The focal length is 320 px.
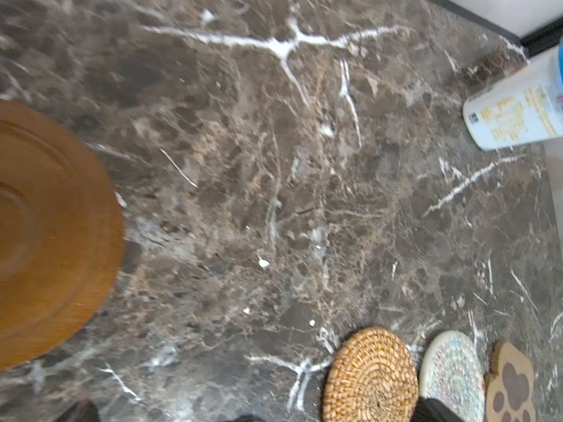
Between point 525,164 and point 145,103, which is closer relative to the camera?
point 145,103

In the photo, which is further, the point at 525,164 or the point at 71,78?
the point at 525,164

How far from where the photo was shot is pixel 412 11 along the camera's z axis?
367 mm

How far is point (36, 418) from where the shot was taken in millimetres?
127

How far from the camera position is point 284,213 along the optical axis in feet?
0.737

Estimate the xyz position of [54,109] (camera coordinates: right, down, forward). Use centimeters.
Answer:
(-11.4, -4.7, 15.3)

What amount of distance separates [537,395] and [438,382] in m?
0.234

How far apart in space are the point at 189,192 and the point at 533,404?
488 millimetres

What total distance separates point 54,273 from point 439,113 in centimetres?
38.1

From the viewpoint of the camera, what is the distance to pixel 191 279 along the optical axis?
179mm

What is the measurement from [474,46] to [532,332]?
353mm

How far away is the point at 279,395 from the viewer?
0.200 m

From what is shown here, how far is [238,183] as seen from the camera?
0.207 meters

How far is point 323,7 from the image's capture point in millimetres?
283

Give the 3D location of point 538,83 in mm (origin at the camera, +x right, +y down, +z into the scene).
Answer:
(242, -111, 333)

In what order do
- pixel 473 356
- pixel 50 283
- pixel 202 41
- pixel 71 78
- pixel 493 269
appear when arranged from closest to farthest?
1. pixel 50 283
2. pixel 71 78
3. pixel 202 41
4. pixel 473 356
5. pixel 493 269

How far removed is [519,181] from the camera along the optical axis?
1.538 ft

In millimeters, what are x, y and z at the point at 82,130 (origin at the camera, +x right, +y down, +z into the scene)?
(-103, -39, 159)

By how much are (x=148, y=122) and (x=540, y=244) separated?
54.2 cm

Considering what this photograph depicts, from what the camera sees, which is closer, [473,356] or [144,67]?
[144,67]

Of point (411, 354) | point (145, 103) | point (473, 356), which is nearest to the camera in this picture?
point (145, 103)

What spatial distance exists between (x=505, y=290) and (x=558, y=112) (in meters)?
0.191

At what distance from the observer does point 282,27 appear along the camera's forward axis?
252mm
